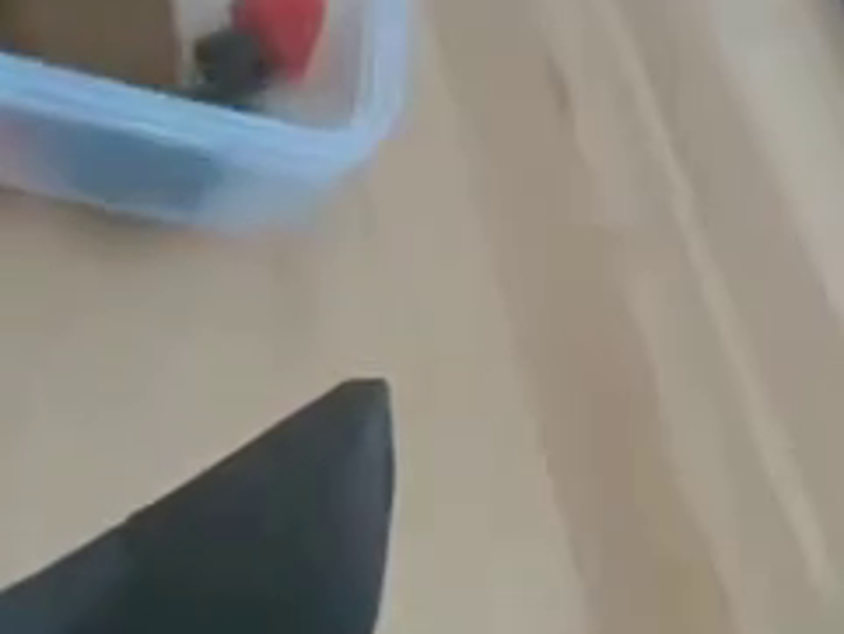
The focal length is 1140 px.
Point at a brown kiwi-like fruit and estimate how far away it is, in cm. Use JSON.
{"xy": [82, 19], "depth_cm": 35.3}
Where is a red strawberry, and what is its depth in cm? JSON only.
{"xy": [278, 8], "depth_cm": 38.8}
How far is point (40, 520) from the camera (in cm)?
28.4
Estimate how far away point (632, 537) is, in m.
0.36
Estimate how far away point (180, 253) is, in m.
0.35
